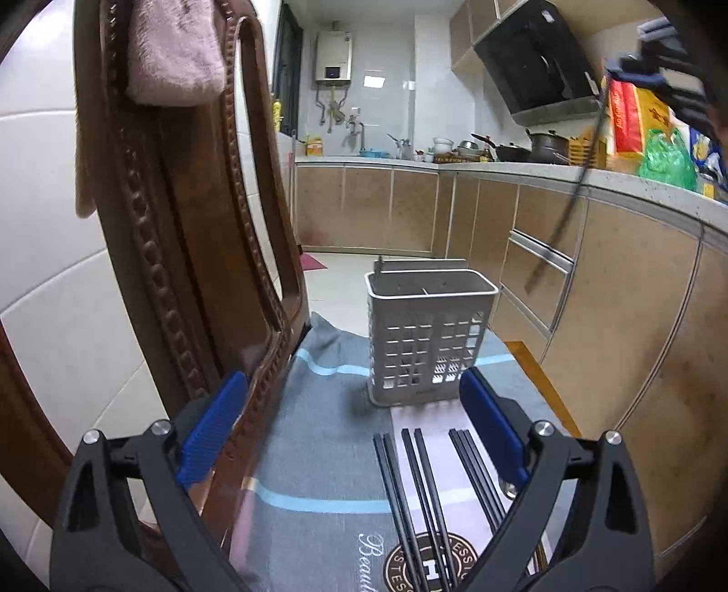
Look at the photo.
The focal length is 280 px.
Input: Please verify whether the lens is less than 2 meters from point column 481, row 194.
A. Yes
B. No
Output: A
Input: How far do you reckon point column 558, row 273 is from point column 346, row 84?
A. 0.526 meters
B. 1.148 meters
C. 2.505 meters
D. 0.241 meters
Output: C
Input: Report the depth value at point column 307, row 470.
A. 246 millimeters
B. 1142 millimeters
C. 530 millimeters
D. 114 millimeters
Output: A
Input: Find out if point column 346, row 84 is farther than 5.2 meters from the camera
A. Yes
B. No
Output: B
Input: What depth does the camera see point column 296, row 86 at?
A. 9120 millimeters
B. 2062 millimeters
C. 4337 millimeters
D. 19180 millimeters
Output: B
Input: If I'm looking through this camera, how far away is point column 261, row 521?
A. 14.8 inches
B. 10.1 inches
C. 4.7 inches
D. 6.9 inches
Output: D
